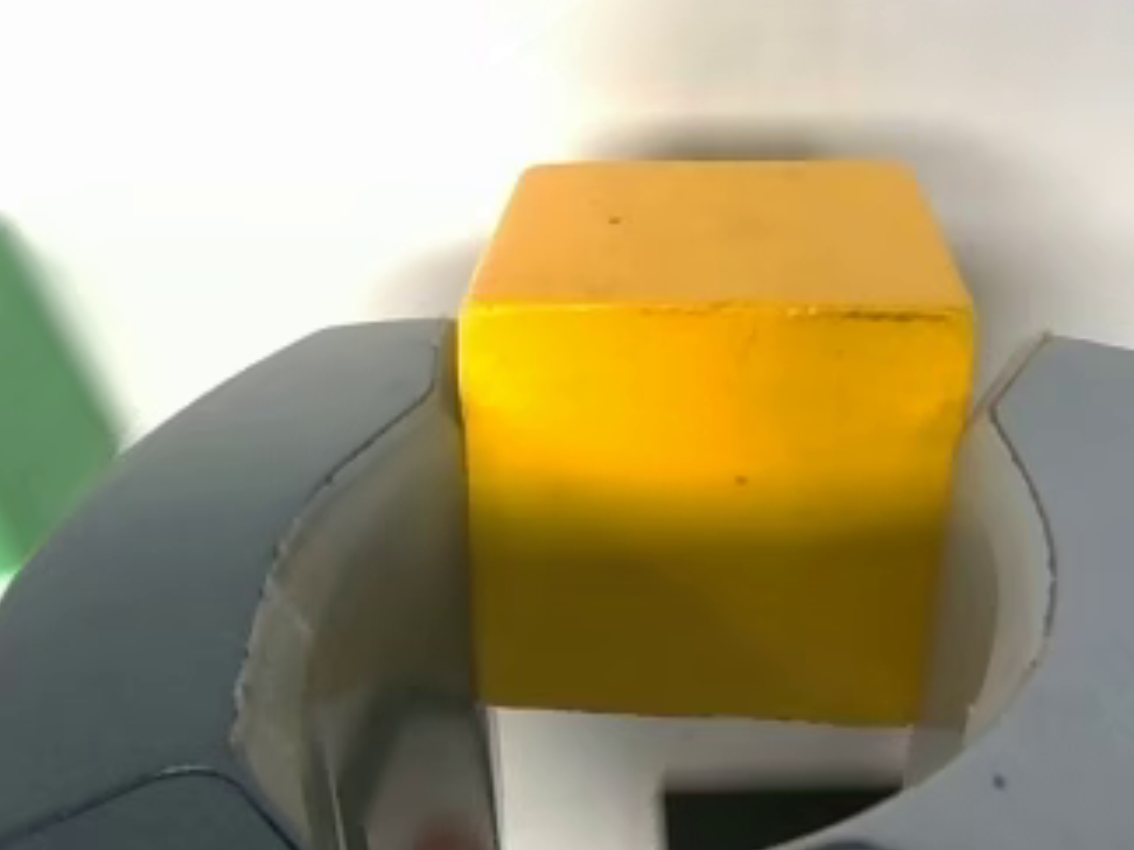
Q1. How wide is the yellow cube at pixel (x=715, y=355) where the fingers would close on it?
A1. ~3.7 centimetres

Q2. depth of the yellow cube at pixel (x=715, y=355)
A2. ~10.1 centimetres

